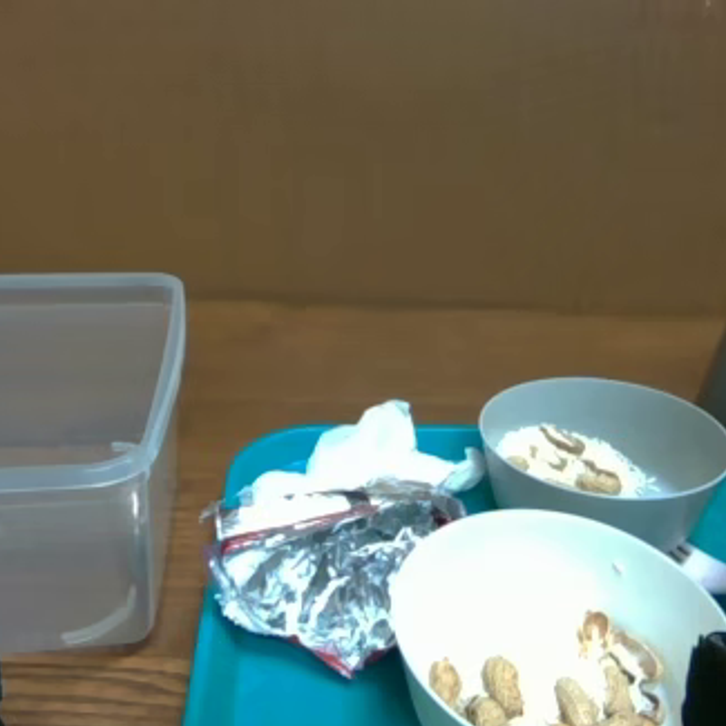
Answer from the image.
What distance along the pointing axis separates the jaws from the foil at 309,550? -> Still 17.8 cm.
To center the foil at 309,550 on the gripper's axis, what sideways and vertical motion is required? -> The gripper should go 1.4 cm left and 11.9 cm down.
